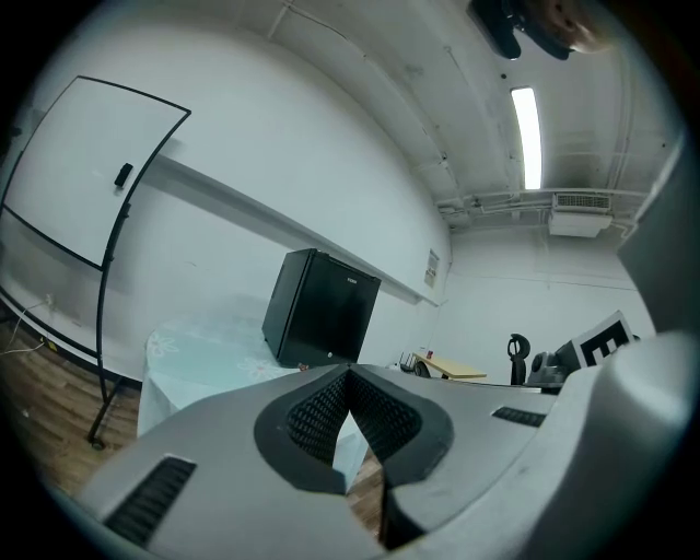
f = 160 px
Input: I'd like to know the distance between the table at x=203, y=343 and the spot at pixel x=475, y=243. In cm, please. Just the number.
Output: 368
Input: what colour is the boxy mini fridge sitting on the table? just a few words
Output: black
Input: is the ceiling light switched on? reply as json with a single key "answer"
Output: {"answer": "yes"}
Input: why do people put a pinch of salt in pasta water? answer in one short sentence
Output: it seasons the pasta as it cooks so it tastes better.
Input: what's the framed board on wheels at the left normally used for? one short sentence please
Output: it's a whiteboard, normally used for writing or drawing on with markers.
